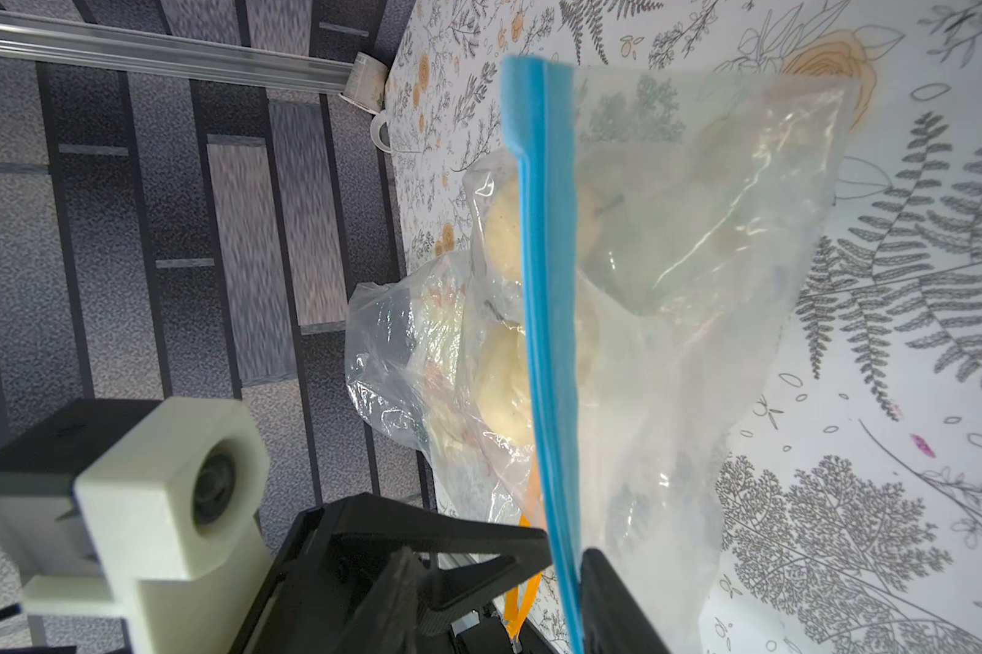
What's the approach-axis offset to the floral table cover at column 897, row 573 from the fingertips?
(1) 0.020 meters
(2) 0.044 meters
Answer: 2
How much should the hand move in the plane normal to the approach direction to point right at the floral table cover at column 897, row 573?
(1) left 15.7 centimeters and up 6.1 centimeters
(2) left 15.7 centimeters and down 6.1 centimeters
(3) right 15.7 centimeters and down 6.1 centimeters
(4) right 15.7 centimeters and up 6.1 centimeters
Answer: 3
